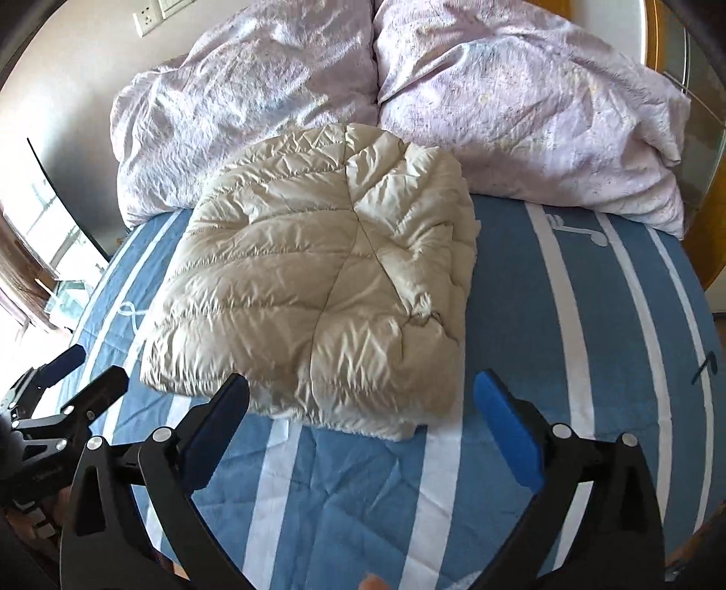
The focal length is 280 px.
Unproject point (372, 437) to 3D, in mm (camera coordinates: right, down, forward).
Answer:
(9, 113, 204)

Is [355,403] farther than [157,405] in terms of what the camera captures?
No

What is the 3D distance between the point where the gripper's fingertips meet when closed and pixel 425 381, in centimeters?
4.3

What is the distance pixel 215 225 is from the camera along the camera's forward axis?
9.21 inches

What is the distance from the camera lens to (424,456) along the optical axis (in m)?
0.19

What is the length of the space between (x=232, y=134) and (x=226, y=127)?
0.02m

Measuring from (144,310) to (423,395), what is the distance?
0.41m

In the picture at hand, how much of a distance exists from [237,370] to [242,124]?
0.40 m

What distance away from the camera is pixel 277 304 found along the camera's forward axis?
17.4 cm

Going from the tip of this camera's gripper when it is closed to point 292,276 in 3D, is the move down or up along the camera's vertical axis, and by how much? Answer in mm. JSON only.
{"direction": "up", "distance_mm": 49}

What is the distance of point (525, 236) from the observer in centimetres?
29.9

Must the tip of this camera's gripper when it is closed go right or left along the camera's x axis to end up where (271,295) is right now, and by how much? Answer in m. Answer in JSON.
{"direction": "left", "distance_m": 0.060}

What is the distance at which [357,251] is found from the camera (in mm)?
205

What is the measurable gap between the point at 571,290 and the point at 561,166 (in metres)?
0.17

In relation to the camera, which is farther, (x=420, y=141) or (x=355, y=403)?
(x=420, y=141)

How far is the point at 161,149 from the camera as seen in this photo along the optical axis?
0.39 metres

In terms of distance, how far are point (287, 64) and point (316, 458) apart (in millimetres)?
478

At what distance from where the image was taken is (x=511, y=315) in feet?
0.80

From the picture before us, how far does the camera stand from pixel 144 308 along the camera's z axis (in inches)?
13.26

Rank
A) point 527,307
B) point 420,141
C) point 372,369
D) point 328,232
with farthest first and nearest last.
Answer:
point 420,141, point 527,307, point 328,232, point 372,369

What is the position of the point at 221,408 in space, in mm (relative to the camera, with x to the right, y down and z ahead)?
(-49, 39, 84)

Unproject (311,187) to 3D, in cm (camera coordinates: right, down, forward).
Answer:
(-4.3, -9.3, 22.7)

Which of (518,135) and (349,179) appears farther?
(518,135)

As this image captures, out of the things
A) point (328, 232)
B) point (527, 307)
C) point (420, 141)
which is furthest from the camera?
point (420, 141)

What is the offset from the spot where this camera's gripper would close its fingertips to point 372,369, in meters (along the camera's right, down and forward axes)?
(0.005, 0.003, 0.020)

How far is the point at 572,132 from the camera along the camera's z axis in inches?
9.21

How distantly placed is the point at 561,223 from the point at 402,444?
340 mm
